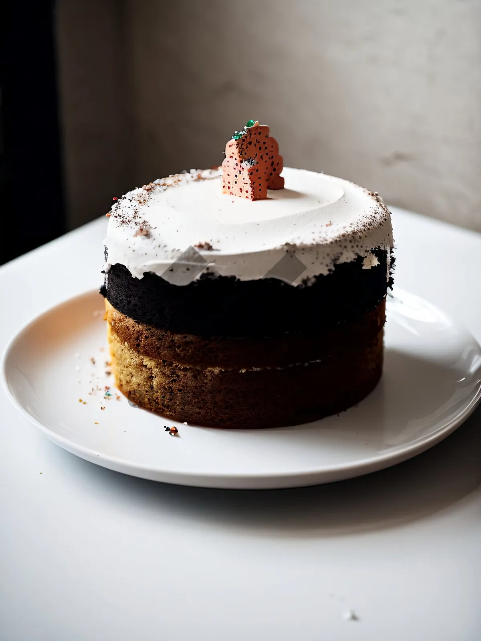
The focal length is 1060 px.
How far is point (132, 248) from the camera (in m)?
0.547
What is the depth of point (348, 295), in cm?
54.9
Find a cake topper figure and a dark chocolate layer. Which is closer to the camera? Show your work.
Cake topper figure: at (252, 163), depth ≈ 59.0 cm
Dark chocolate layer: at (249, 301), depth ≈ 53.1 cm
Depths: 53.1 < 59.0
Closer to the camera: dark chocolate layer
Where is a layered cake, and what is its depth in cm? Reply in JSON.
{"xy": [247, 290], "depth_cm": 52.9}
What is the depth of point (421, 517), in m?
0.497
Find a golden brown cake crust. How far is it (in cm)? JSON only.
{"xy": [245, 345], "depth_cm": 54.1}
